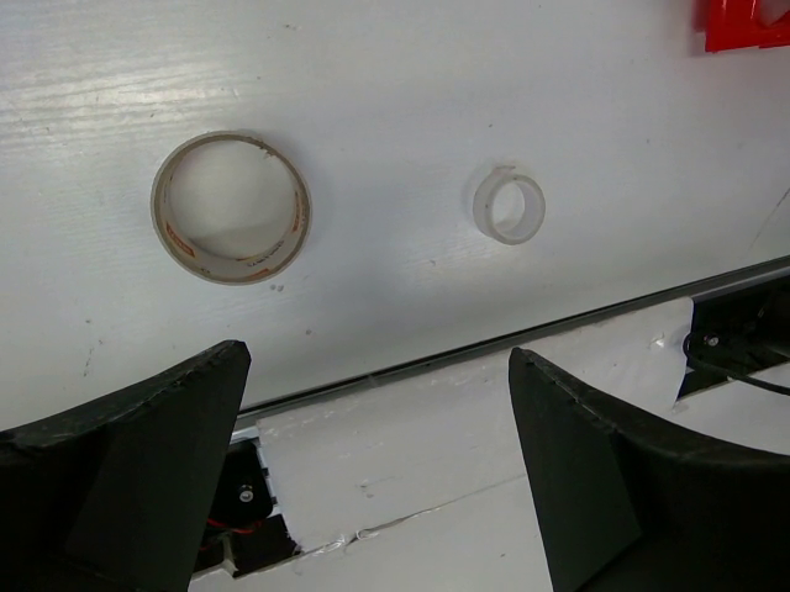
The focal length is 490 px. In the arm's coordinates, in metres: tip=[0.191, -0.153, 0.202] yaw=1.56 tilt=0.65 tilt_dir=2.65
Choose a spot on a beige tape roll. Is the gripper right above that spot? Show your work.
Beige tape roll: at (262, 265)
Where the gripper would land: (301, 253)
Gap right in the picture ~ -0.022 m
Gap up in the picture ~ -0.010 m
Picture right, in the arm's axes = (cos(yaw), sin(yaw)) = (cos(1.56), sin(1.56)) = (0.011, 1.000)
Picture up, in the arm's axes = (-sin(yaw), cos(yaw)) = (-1.000, 0.011)
Move = gap right * picture right + gap up * picture up = -0.022 * (0.011, 1.000) + (-0.010) * (-1.000, 0.011) = (0.010, -0.022) m
Target = tip + move = (0.191, -0.153) + (0.010, -0.022) = (0.201, -0.175) m
Length of the move = sqrt(0.010**2 + (-0.022)**2) = 0.024 m
Lined up (within 0.02 m)? 0.024 >= 0.02, so no
